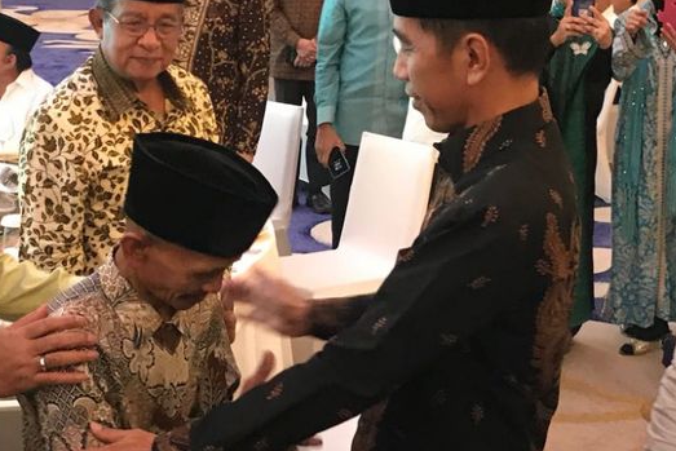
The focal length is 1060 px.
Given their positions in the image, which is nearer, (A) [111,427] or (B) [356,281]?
(A) [111,427]

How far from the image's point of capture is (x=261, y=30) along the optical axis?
3.41 meters

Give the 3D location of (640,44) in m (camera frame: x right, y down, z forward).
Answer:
(1.16, -0.69, 4.12)

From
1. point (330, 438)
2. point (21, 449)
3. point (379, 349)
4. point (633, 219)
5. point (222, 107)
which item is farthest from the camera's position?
point (633, 219)

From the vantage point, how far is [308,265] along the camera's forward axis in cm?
374

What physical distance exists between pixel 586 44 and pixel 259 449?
2.84 meters

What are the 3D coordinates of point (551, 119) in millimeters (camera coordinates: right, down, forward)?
(282, -141, 1420)

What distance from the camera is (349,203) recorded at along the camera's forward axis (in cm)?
386

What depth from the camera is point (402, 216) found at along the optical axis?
3.64m

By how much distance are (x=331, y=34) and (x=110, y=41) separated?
2044 mm

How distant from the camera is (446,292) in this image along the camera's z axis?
4.23 feet

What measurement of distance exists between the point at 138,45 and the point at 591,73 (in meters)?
2.16

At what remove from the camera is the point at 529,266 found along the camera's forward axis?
1315 millimetres

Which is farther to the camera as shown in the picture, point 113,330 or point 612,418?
point 612,418

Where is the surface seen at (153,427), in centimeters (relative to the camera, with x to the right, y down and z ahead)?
(-26, 28, 149)

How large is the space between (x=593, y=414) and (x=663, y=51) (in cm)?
145

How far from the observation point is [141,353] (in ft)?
4.71

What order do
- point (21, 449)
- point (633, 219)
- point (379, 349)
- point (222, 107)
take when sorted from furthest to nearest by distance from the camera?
point (633, 219)
point (222, 107)
point (21, 449)
point (379, 349)

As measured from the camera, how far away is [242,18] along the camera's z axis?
336cm

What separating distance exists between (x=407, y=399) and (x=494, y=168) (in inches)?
13.2

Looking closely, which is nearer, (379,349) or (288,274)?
(379,349)

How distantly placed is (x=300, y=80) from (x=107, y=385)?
4.15m

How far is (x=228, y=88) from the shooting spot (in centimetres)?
340
